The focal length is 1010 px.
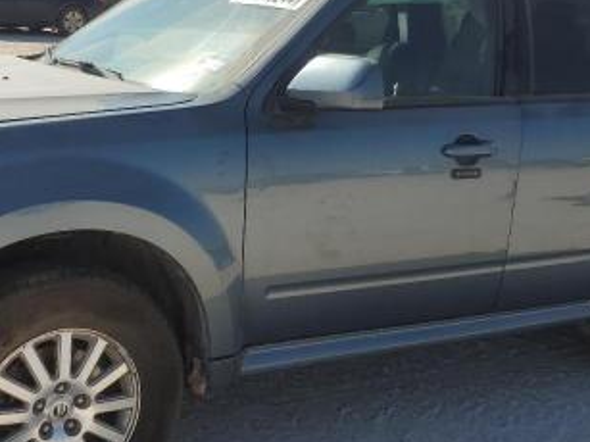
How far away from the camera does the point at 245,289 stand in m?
3.37

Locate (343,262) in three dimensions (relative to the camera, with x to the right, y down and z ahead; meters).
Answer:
(0.17, 0.14, 3.56)

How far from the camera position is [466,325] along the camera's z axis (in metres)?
4.00

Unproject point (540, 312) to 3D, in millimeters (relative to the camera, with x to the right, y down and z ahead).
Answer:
(1009, 373, 4235)

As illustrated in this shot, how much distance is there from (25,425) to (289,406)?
1.37 metres

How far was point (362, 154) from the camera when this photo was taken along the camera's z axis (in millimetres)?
3499

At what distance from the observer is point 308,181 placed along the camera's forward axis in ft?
11.1

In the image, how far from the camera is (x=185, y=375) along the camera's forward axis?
347 centimetres

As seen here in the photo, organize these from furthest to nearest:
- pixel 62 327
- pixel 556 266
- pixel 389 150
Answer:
pixel 556 266, pixel 389 150, pixel 62 327

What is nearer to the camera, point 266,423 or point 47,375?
point 47,375

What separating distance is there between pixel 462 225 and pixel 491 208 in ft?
0.49

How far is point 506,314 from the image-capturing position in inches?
162

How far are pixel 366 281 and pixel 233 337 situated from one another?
549mm

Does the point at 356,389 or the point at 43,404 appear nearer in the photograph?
the point at 43,404

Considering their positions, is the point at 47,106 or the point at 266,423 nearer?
the point at 47,106

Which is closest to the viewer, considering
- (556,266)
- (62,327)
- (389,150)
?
(62,327)

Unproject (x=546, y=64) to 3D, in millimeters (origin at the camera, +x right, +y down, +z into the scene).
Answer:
(1016, -635, 4113)

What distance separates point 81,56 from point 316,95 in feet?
4.03

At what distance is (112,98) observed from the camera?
3238 mm

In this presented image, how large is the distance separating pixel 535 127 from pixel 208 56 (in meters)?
1.33

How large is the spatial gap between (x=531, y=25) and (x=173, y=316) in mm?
1890

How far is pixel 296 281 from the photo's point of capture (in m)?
3.48

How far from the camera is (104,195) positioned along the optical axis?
2.97 metres
